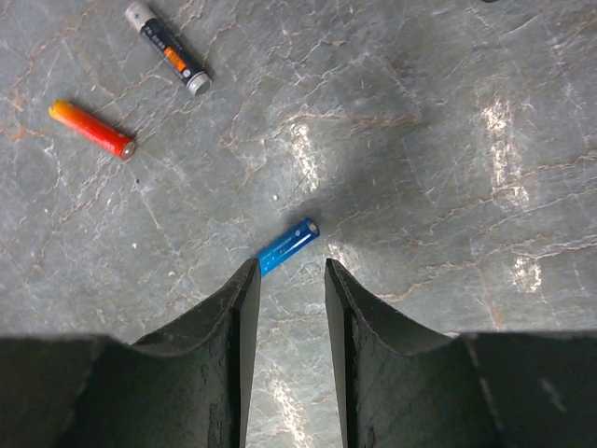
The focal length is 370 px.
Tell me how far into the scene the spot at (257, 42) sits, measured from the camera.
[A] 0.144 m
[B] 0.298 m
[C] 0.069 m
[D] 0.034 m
A
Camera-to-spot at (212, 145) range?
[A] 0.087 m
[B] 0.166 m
B
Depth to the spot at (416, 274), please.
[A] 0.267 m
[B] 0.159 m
B
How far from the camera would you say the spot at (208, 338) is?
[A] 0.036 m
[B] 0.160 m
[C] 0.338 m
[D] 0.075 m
D
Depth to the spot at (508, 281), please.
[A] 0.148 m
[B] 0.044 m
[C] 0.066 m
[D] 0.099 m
A
